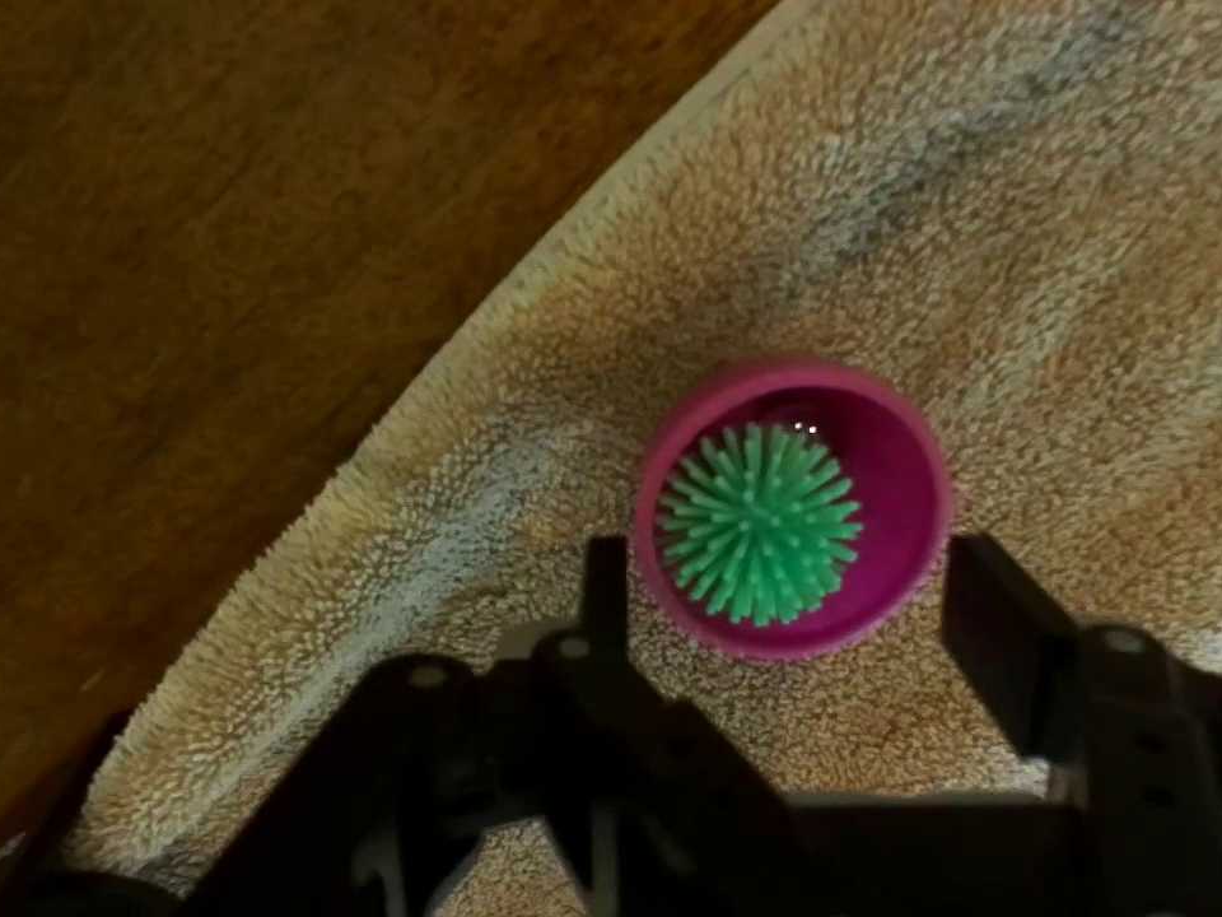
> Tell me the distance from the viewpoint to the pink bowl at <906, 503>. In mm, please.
176
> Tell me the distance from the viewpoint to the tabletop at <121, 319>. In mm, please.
185
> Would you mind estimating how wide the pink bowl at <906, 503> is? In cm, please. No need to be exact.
6
